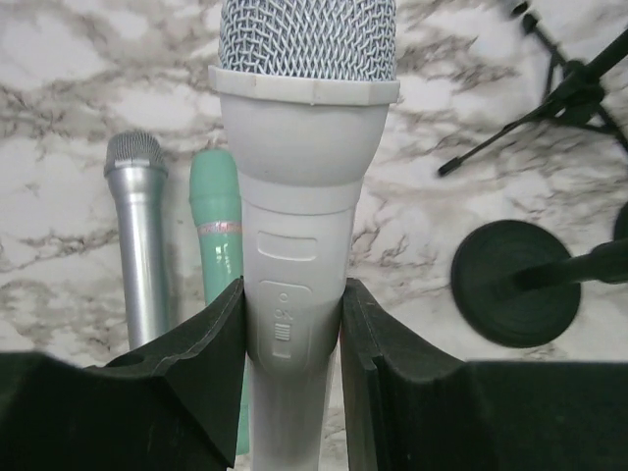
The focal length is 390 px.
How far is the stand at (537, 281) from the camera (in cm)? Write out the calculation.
Actual size: about 10.0 cm
Edges: (527, 346), (546, 232)
Apparent size = sqrt((546 - 527)^2 + (346 - 232)^2) = 116 px
Depth = focal length * actual size / apparent size = 390 * 10.0 / 116 = 33.6 cm
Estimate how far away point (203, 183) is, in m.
0.30
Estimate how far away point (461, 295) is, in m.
0.32
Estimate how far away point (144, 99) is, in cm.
36.1
